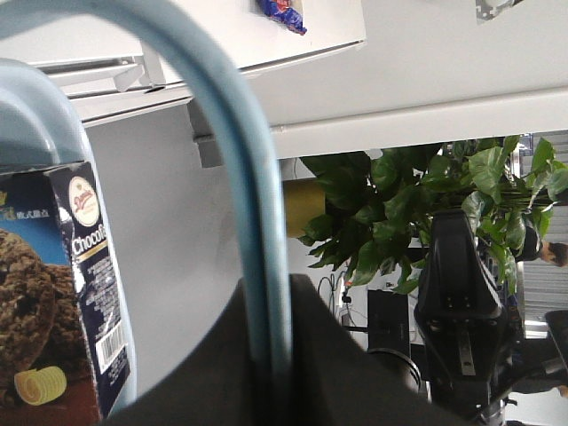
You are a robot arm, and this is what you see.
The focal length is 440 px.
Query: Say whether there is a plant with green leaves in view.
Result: Yes, there is.
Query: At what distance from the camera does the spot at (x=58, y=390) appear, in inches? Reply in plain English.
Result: I'd say 8.8 inches.
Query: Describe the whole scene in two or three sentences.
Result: A light blue curved band crosses the view close to the camera, with a dark box printed with pictures of cookies at the left. Behind it are pale furniture surfaces and a grey floor, with a small blue wrapped item near the top. On the right are a leafy green plant and some black equipment.
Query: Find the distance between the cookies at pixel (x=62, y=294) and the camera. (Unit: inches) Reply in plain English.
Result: The cookies at pixel (x=62, y=294) sit about 8.5 inches away.
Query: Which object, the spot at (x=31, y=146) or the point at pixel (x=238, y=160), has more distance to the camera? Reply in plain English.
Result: I'd go with the spot at (x=31, y=146).
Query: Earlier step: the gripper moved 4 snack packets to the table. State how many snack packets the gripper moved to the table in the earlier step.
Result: 4 snack packets
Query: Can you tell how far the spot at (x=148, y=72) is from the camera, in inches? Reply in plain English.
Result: It's 15.7 inches away.
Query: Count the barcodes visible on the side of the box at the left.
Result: There is one barcode visible on the side of the box.
